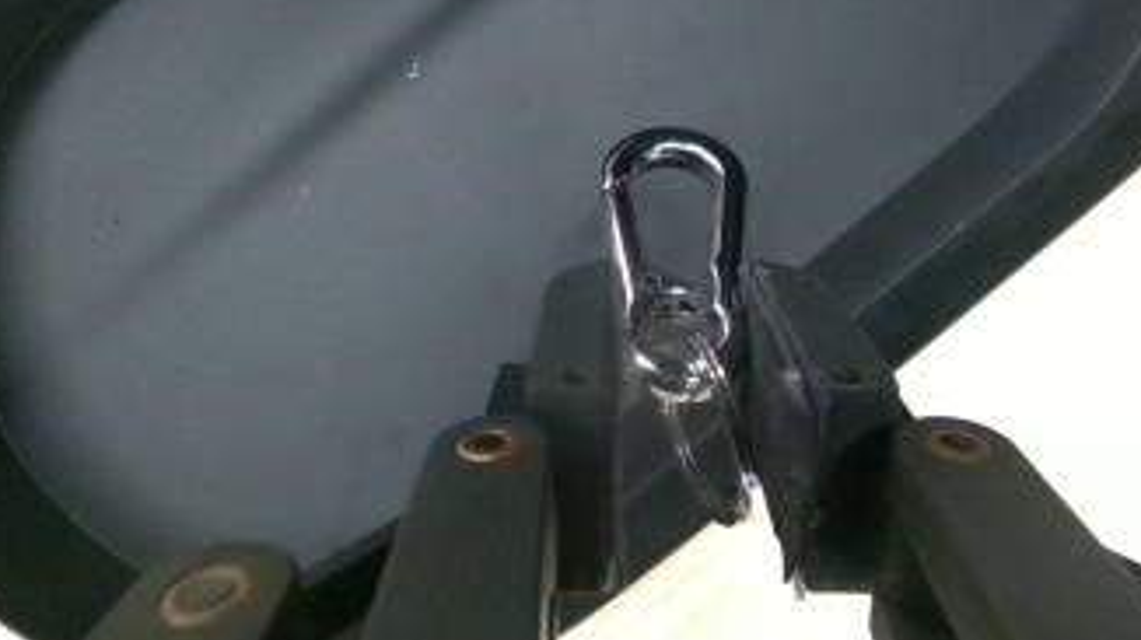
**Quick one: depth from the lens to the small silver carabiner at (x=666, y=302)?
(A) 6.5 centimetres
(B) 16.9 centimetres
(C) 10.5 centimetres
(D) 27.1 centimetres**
(C)

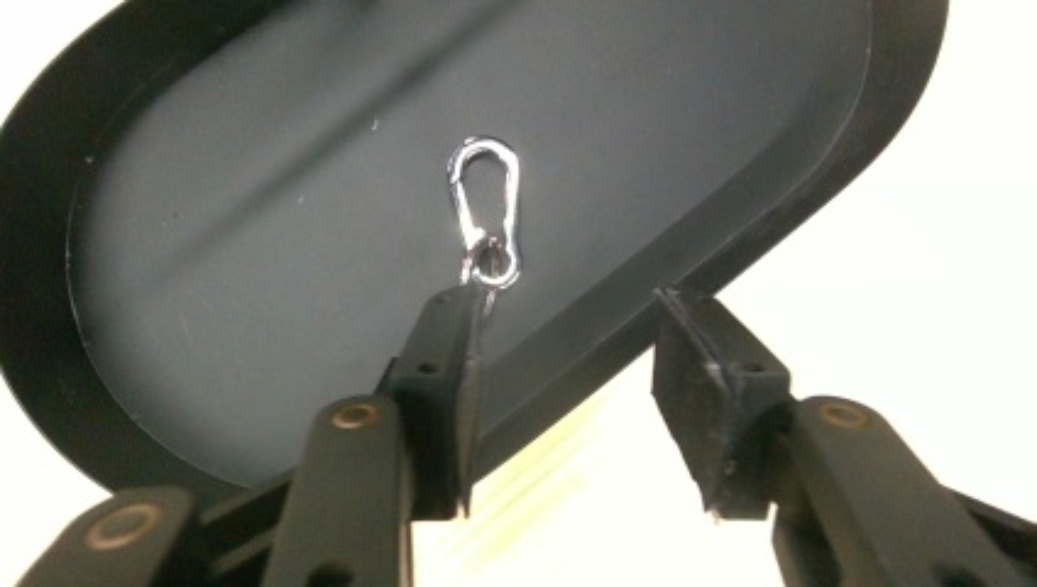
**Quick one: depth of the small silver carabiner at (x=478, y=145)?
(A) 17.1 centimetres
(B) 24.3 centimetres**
(A)

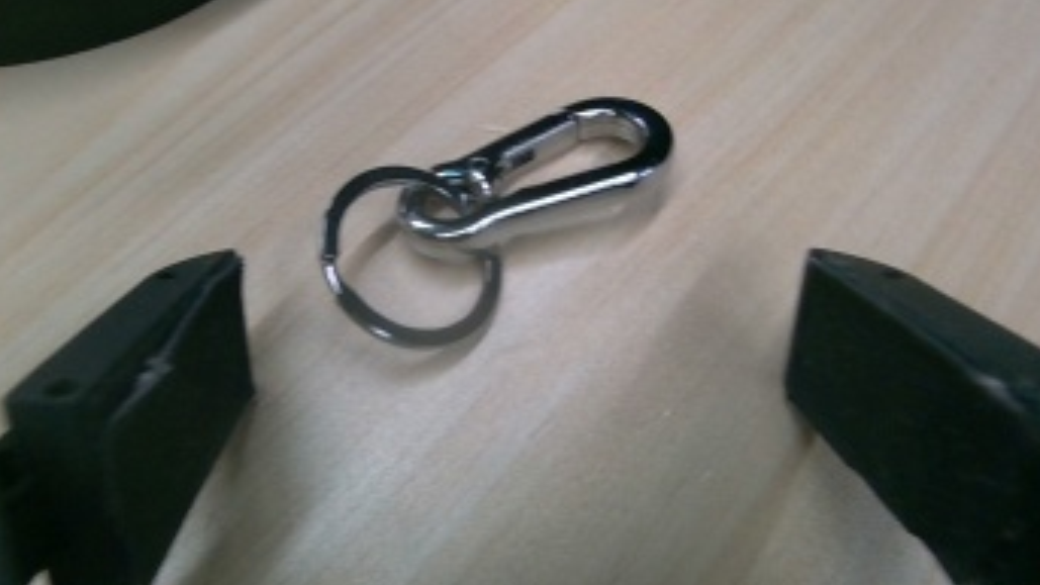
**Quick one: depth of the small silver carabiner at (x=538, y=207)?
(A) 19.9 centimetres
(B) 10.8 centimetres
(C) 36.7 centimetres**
(B)

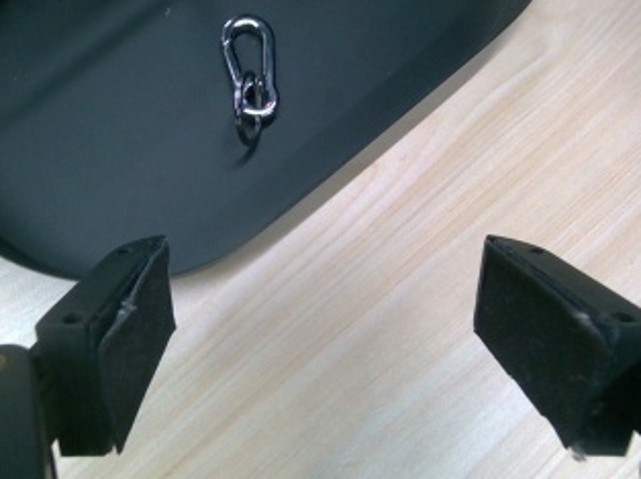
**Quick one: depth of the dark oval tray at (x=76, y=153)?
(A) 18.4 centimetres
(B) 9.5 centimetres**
(A)

